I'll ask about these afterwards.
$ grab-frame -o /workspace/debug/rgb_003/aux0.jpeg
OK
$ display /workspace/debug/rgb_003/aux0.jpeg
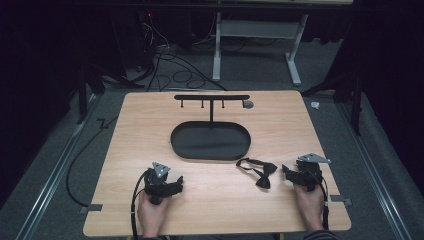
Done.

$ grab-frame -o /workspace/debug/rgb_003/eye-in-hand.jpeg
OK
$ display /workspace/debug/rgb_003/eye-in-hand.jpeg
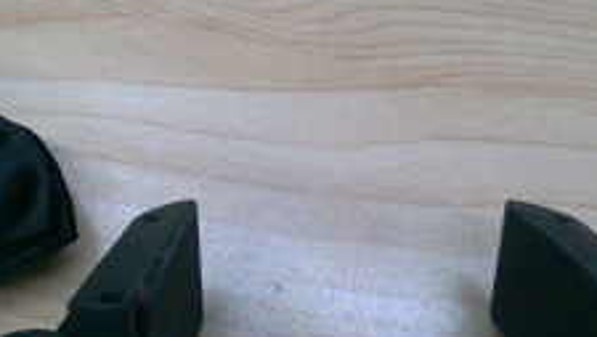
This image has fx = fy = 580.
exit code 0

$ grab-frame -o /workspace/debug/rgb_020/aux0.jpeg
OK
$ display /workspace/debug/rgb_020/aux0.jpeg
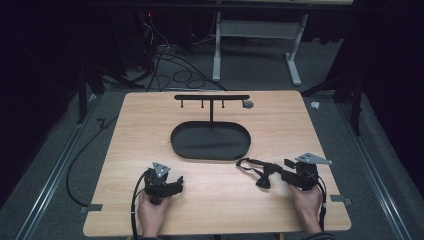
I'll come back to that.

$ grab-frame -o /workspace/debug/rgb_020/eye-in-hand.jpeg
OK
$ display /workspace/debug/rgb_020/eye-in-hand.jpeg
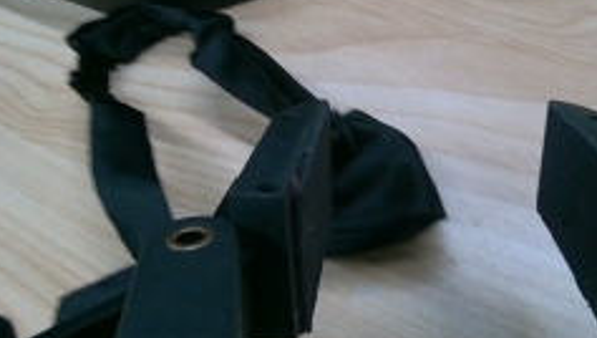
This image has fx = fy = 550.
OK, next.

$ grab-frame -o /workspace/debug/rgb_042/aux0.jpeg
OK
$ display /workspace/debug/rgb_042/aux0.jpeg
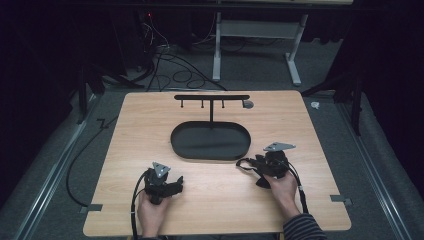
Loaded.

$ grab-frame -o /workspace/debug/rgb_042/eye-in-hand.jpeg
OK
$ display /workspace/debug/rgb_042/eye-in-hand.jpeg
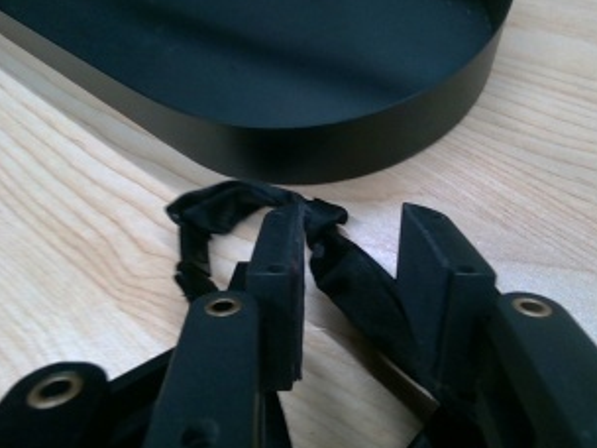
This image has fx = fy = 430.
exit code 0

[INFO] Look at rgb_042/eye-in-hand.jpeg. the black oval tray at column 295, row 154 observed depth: 13.4 centimeters
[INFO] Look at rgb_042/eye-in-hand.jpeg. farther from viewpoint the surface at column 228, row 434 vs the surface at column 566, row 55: The surface at column 566, row 55
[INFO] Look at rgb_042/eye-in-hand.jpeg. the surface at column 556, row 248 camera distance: 12.6 centimeters
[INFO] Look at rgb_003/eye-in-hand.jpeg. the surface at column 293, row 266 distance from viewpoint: 11.3 centimeters
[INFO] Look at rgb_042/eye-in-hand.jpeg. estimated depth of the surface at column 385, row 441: 10.8 centimeters
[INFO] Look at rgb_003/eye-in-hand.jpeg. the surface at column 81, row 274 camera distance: 11.1 centimeters
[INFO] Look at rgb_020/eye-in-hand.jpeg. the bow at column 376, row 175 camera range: 12.6 centimeters
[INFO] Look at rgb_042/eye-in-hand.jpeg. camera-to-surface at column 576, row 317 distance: 11.5 centimeters
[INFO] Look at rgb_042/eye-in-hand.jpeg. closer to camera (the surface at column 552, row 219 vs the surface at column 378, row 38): The surface at column 552, row 219
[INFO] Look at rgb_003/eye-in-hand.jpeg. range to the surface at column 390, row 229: 11.7 centimeters
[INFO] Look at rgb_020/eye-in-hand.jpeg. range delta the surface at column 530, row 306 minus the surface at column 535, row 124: -2.4 centimeters
